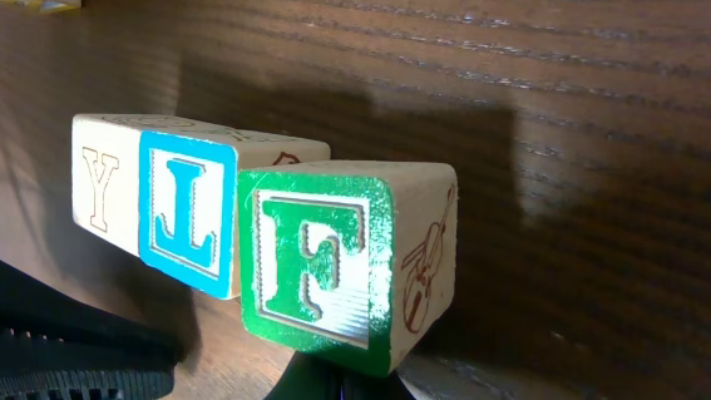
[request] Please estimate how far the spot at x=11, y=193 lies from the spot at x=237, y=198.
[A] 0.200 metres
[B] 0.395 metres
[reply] A
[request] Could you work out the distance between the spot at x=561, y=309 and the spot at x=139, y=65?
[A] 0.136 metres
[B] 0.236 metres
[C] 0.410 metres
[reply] A
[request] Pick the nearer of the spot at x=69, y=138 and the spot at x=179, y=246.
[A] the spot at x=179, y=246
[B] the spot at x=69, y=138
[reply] A
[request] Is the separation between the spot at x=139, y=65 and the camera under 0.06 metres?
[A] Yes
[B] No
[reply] B
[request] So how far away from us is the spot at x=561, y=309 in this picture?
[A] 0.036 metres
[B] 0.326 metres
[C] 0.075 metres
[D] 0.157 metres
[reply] C
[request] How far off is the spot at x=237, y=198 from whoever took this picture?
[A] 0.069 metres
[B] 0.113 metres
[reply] A
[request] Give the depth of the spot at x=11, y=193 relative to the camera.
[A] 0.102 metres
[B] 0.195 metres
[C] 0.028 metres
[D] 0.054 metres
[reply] B
